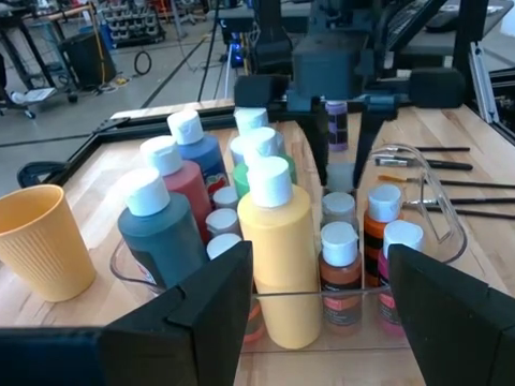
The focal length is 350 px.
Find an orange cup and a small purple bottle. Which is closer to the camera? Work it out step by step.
Orange cup: at (11, 235), depth: about 29.9 cm
Small purple bottle: at (340, 132), depth: about 54.1 cm
Comparison: 29.9 < 54.1
Answer: orange cup
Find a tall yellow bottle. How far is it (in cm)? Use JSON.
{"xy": [276, 214], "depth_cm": 21.6}
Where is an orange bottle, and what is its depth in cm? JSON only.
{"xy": [385, 196], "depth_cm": 28.2}
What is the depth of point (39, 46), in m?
3.812
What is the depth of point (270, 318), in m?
0.268
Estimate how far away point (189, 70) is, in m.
4.135
